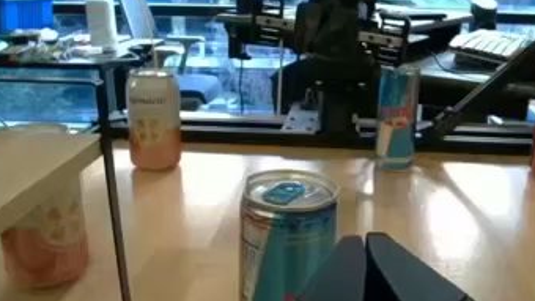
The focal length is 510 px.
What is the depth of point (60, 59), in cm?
200.5
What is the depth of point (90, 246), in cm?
47.0
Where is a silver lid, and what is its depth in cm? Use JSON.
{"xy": [321, 191], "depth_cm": 26.5}
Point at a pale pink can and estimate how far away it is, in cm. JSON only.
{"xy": [44, 245], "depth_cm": 39.0}
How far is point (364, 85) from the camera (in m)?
0.738
